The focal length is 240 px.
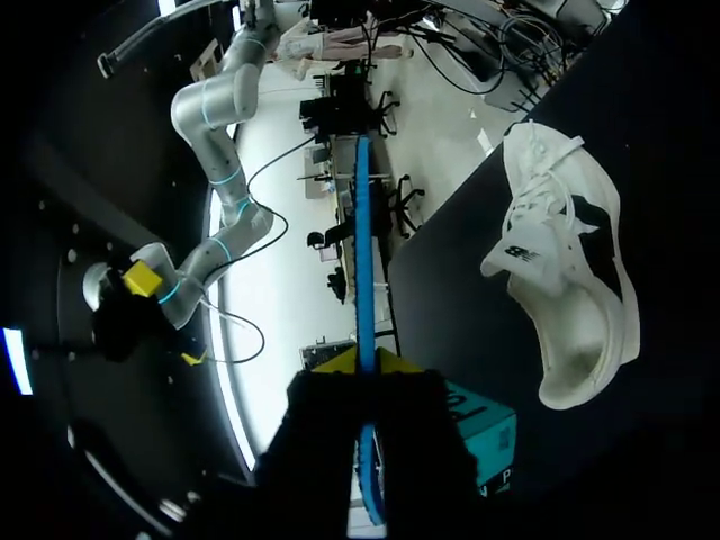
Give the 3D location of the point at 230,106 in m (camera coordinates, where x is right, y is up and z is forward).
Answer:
(-0.253, 0.300, 0.319)

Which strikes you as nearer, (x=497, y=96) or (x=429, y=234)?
(x=429, y=234)

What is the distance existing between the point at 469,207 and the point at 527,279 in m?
0.299

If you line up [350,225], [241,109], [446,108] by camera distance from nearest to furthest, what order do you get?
[241,109] < [446,108] < [350,225]

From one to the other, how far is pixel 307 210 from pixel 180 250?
200.3 centimetres

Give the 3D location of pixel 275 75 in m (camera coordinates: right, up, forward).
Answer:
(-1.839, 3.899, 3.467)

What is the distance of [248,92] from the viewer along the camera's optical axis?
1.081 feet

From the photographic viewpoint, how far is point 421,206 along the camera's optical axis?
221.9cm

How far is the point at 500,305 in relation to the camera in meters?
0.331

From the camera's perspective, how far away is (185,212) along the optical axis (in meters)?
2.786

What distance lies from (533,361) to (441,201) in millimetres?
1762

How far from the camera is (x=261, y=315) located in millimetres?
2870

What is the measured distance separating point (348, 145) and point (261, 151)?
1.462 meters

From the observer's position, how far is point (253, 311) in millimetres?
2862

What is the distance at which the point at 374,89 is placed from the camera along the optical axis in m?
3.016

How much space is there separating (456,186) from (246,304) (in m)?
2.808

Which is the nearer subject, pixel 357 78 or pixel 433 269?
pixel 433 269

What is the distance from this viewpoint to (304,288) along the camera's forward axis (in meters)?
3.037

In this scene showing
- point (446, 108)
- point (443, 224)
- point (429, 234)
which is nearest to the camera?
point (443, 224)

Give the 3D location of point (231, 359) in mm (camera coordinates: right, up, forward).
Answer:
(-1810, -1285, 2676)

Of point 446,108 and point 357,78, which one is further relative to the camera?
point 357,78

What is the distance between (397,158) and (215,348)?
3213mm

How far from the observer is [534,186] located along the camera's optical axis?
161 millimetres
